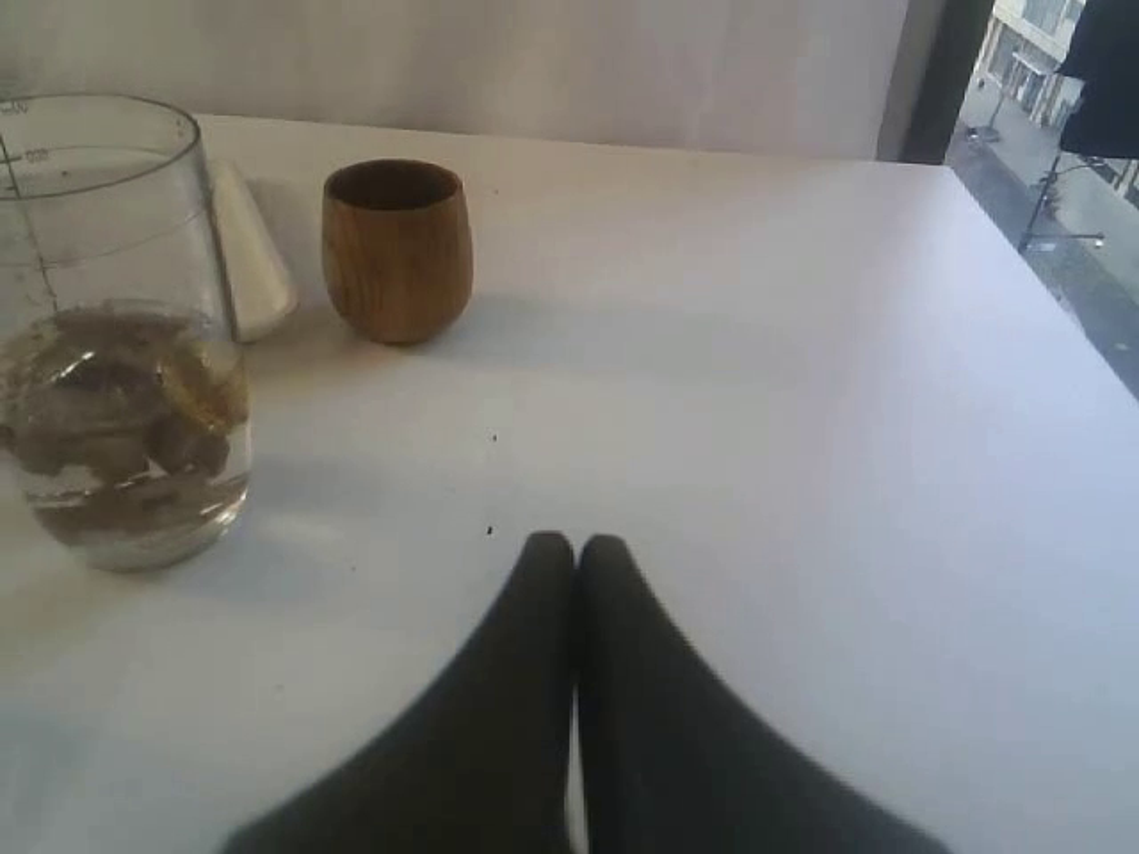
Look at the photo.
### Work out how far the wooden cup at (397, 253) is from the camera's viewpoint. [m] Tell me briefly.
The distance from the camera to the wooden cup at (397, 253) is 0.420 m.

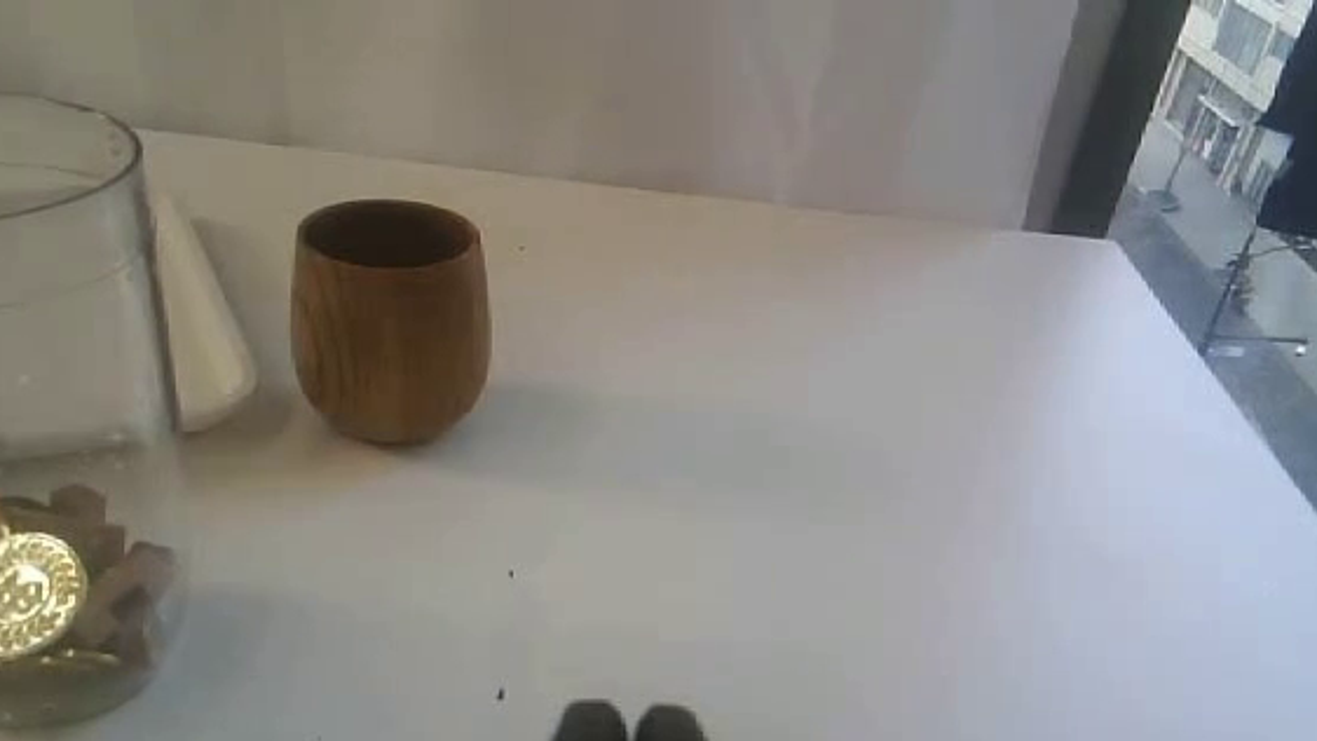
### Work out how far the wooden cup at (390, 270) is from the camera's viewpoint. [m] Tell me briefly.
The distance from the camera to the wooden cup at (390, 270) is 0.407 m.

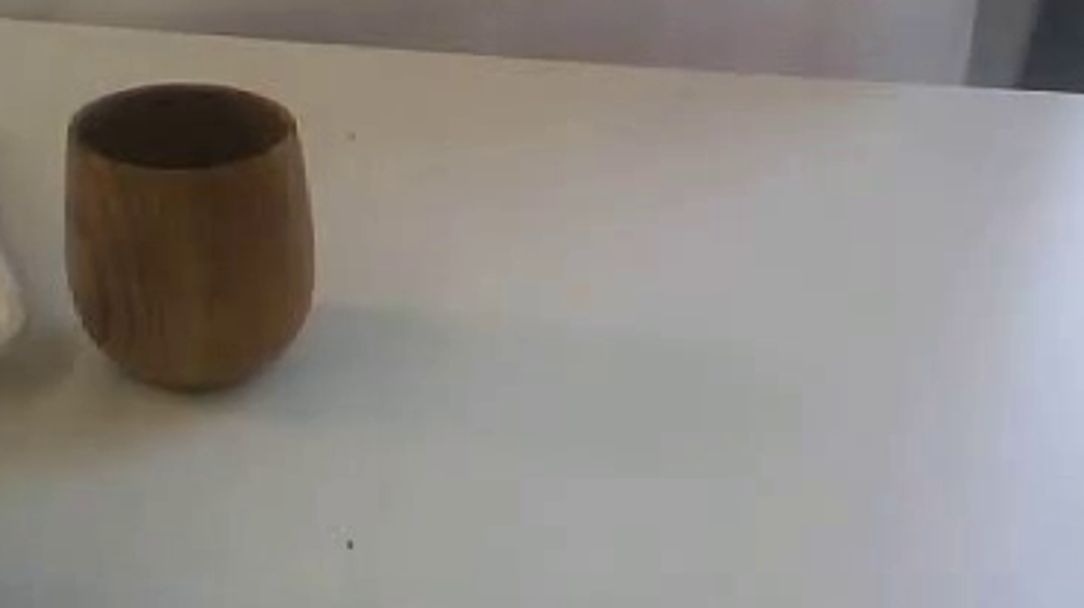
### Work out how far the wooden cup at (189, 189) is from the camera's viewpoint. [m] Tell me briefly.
The distance from the camera to the wooden cup at (189, 189) is 0.412 m.

